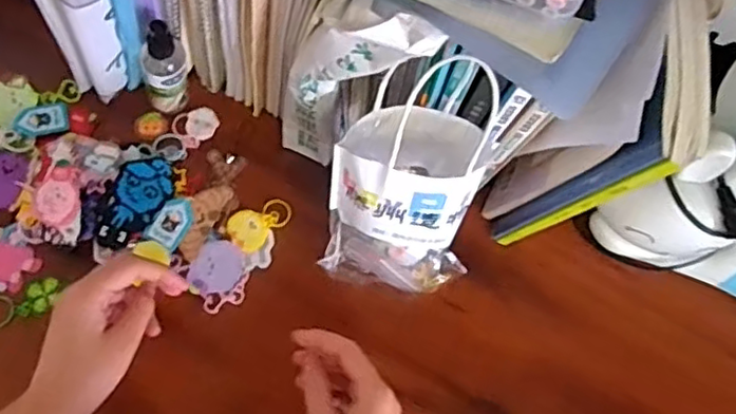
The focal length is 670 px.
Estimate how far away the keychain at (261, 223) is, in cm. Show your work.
Edge pixels: (286, 201), (243, 252)
Real size ≈ 6.1 cm
Size in pixels = √((286 - 243)² + (252 - 201)²) = 67 px
Depth = focal length · real size / size in pixels = 670 · 6.1 / 67 = 61.0 cm
